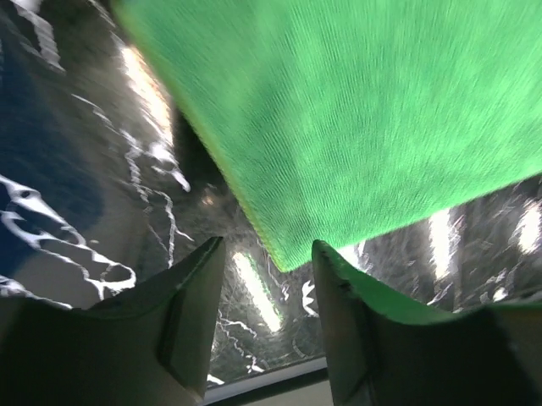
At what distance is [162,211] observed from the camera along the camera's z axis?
0.547ft

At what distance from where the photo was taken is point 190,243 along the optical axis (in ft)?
0.591

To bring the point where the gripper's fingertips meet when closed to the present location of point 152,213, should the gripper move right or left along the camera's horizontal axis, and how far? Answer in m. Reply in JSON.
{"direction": "left", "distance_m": 0.059}

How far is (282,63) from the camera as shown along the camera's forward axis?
0.395 ft

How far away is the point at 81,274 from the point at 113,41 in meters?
0.125

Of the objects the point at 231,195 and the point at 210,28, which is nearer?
the point at 210,28

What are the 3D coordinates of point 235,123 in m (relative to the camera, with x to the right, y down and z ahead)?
(-0.014, -0.032, 0.128)

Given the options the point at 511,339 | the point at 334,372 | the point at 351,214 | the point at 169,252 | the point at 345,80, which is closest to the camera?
the point at 511,339

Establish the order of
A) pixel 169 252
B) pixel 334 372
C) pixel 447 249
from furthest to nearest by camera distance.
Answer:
pixel 447 249 > pixel 169 252 > pixel 334 372

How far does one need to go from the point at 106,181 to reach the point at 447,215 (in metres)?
0.187

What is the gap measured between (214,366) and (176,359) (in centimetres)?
18.9

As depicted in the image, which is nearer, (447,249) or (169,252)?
(169,252)

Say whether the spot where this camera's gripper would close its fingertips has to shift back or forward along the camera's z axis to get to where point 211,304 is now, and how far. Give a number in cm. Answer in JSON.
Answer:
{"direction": "back", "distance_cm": 2.7}

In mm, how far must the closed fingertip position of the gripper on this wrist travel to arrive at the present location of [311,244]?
27

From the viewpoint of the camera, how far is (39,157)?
143mm

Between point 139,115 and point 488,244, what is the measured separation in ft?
0.721

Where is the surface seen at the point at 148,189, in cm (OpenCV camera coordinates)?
(-6.0, -0.8, 15.9)

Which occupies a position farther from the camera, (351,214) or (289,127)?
(351,214)

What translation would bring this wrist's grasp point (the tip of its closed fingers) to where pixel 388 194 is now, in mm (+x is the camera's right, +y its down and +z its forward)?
(56, -25, 6)

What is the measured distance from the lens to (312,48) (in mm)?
119

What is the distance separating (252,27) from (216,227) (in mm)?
100

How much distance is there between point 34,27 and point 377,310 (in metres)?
0.146

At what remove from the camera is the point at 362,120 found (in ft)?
0.444

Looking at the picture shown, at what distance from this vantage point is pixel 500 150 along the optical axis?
0.494ft

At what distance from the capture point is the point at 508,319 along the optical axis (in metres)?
0.034

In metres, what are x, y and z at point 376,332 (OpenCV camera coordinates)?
(0.019, 0.024, 0.061)

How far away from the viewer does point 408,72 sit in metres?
0.129
